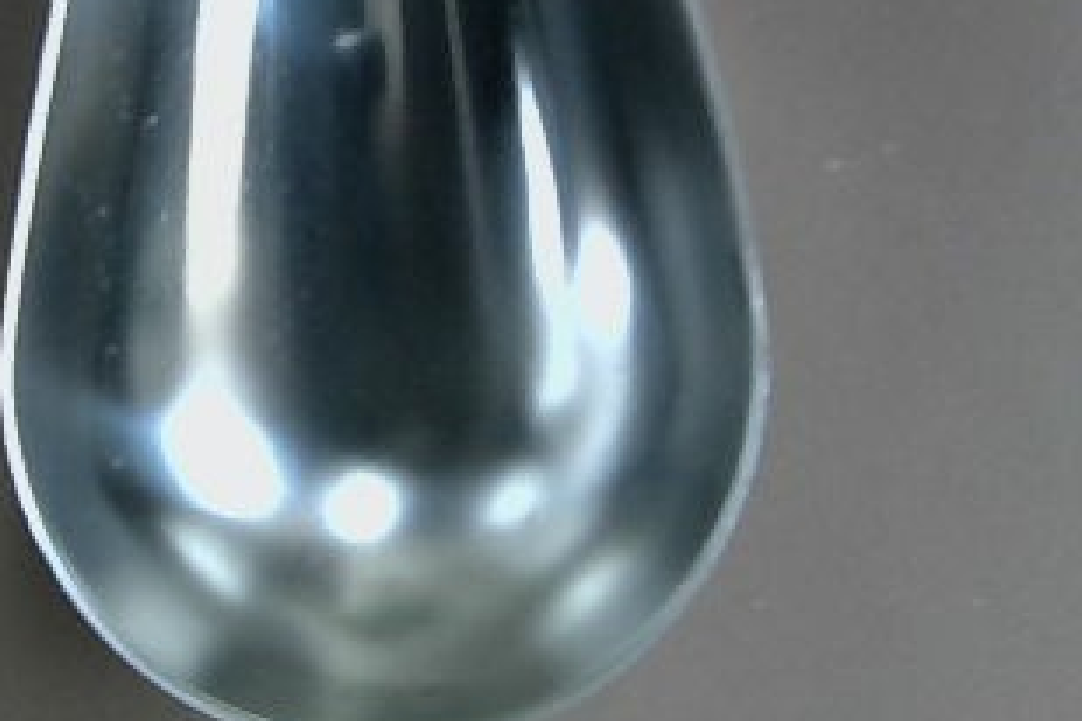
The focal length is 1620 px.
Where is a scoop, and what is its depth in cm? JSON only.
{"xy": [383, 365], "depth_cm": 22.0}
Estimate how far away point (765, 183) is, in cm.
27.1
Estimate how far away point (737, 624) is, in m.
0.27
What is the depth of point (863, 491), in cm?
27.3
